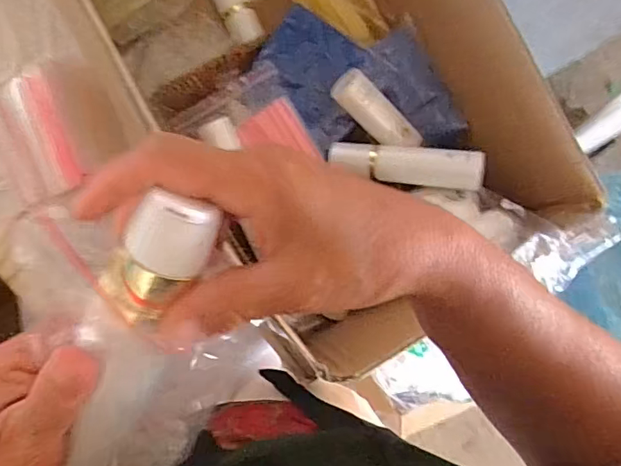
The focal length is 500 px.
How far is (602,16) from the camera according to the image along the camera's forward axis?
633mm

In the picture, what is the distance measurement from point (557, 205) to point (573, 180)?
30mm

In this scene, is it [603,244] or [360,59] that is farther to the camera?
[360,59]

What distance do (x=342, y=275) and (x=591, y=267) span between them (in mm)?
730

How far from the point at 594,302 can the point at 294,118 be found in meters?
0.55

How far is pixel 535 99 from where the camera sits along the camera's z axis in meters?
0.52

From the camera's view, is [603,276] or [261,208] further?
[603,276]

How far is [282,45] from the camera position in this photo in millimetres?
590

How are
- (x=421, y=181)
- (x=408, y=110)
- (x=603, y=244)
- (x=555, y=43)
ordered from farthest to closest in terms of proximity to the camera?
(x=555, y=43) > (x=408, y=110) > (x=421, y=181) > (x=603, y=244)

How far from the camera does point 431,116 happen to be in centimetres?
62.0

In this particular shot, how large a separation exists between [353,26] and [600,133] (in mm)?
1117

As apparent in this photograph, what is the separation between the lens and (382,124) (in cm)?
58.4

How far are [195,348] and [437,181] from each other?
420 millimetres

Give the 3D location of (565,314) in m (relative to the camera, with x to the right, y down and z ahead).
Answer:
(0.119, 0.038, 0.240)

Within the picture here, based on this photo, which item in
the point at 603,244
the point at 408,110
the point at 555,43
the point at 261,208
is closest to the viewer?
the point at 261,208

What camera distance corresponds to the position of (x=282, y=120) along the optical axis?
588mm

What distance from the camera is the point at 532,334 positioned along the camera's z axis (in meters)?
0.23

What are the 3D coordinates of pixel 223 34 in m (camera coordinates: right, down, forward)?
(-0.110, -0.251, 0.622)

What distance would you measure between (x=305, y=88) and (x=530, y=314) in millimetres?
433

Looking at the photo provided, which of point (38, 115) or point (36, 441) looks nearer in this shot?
point (36, 441)

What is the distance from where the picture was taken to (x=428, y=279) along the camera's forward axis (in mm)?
204

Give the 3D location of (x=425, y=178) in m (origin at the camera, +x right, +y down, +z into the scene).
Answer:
(0.126, -0.060, 0.556)

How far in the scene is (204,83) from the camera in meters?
0.58
